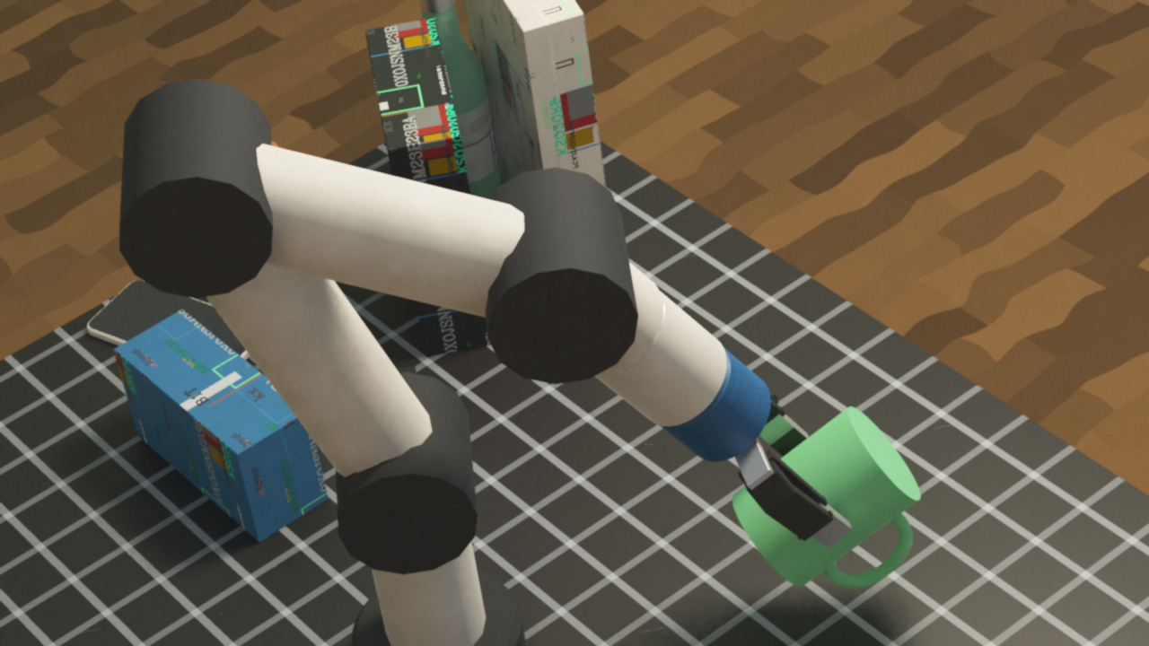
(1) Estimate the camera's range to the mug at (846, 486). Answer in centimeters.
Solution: 200
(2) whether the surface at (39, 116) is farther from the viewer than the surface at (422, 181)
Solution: Yep.
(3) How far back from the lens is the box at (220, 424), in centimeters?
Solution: 220
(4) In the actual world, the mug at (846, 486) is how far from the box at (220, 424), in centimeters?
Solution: 51
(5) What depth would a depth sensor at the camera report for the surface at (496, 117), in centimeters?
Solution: 246
